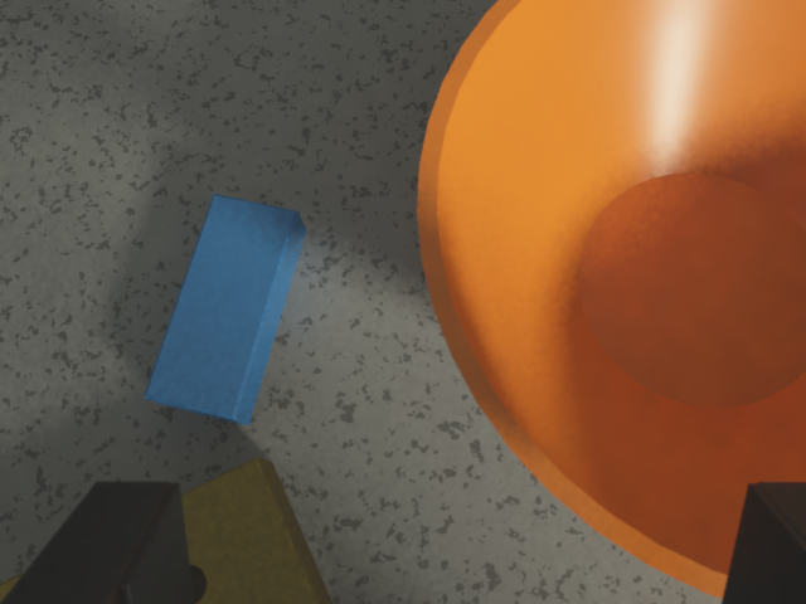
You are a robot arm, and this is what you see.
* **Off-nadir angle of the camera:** 17 deg
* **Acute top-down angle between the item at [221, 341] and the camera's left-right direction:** 77 deg
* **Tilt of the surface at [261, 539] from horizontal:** 0 deg
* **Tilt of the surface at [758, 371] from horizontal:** 0 deg
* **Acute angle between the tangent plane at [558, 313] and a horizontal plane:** 49 deg
